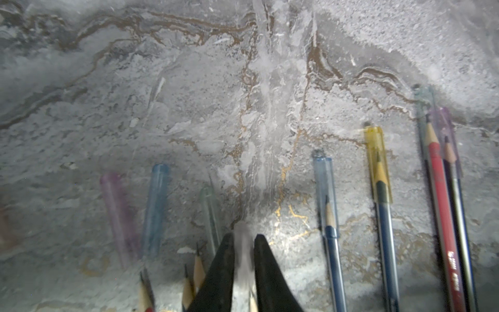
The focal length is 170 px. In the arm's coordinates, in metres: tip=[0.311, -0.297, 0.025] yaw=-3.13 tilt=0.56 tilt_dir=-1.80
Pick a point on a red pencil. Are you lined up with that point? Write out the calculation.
Red pencil: pixel (435, 164)
Spot straight below the gripper: (243, 239)
Gap right in the image ~ 0.133 m
Gap up in the image ~ 0.041 m
Image right, in the arm's axes = (cos(yaw), sin(yaw)) = (cos(-3.13), sin(-3.13)) = (-1.000, -0.012)
Image up, in the arm's axes = (-sin(yaw), cos(yaw)) = (0.012, -1.000)
Move = gap right * image right + gap up * image up = 0.133 * (-1.000, -0.012) + 0.041 * (0.012, -1.000) = (-0.133, -0.043) m
Goal = tip + move = (0.311, -0.297) + (-0.133, -0.043) = (0.178, -0.340) m
Distance to move = sqrt((-0.133)**2 + (-0.043)**2) = 0.140 m
Lined up (within 0.02 m)? 0.140 >= 0.02, so no
